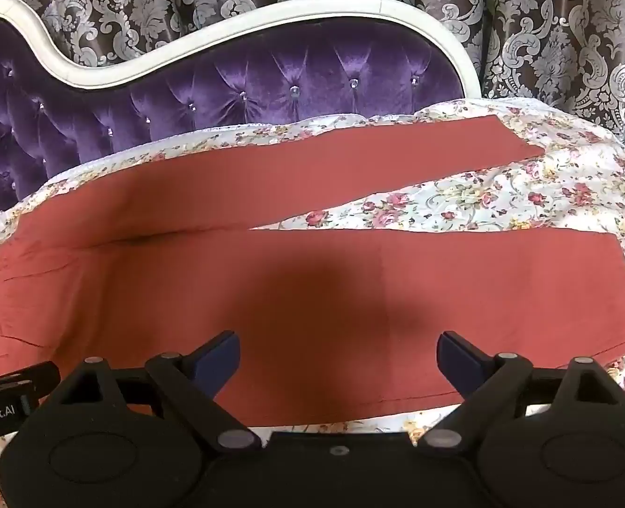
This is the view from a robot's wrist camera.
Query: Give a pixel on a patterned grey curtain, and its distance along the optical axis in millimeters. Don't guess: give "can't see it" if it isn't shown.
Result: 596,42, 376 mm
